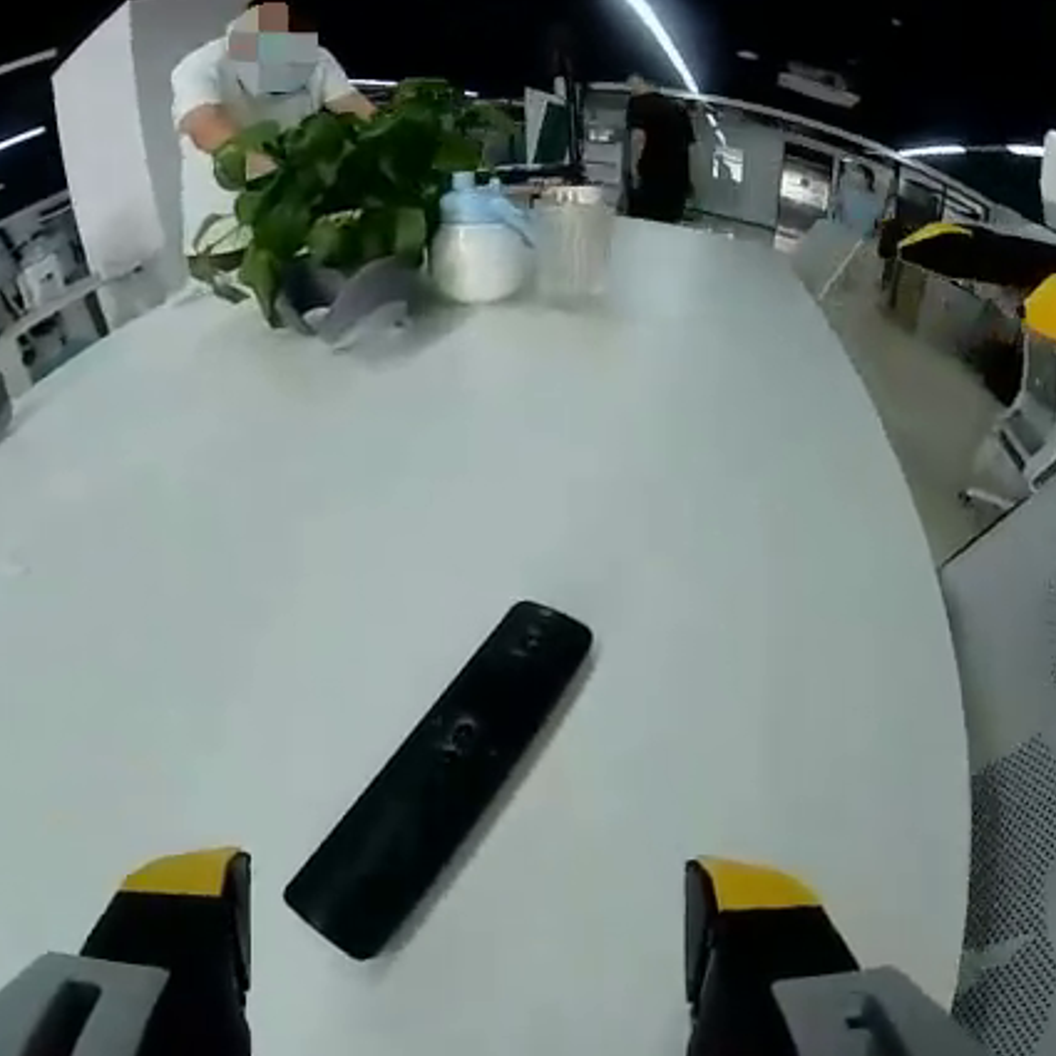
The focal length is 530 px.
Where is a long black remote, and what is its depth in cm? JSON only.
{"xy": [391, 843], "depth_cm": 15.9}
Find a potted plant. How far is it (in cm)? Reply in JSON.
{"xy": [349, 197], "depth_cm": 40.2}
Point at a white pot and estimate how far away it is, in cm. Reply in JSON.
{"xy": [480, 264], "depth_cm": 47.6}
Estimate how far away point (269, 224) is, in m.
0.404
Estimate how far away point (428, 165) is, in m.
0.417
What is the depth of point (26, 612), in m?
0.256
